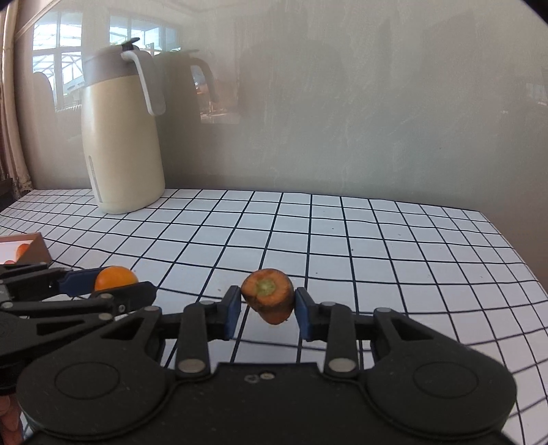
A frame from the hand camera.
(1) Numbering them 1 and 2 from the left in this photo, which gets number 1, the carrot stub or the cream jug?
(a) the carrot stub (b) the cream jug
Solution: (b)
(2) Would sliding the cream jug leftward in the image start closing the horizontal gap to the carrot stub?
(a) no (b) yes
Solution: (a)
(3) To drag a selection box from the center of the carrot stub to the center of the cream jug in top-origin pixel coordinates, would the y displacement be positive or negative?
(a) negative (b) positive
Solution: (a)
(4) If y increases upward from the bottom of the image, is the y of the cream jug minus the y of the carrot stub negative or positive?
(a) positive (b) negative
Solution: (a)
